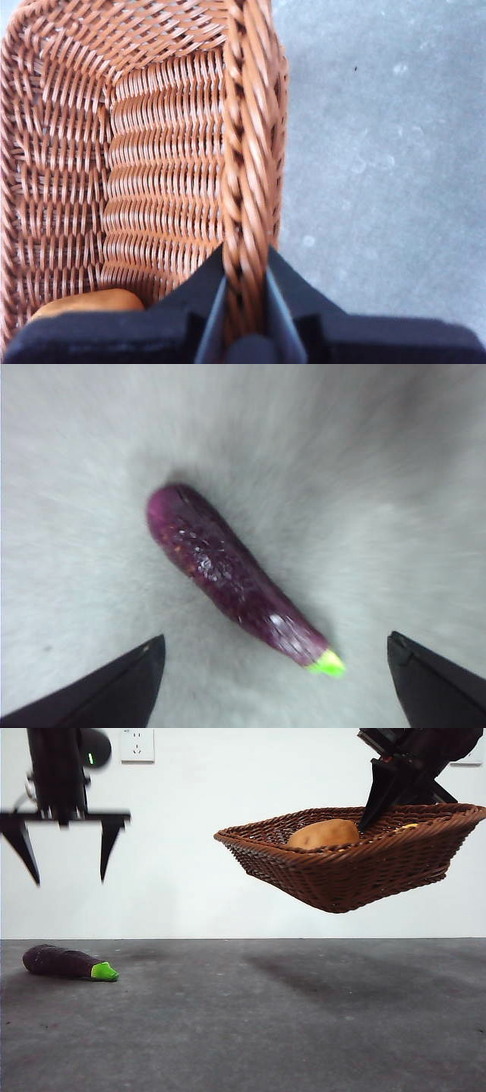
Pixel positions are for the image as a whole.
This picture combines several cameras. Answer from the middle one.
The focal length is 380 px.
Right or left: which way to slide the gripper toward the purple eggplant at (232, 584)? Left
Estimate how much forward motion is left before the fingertips draw level with the purple eggplant at (232, 584). ~110mm
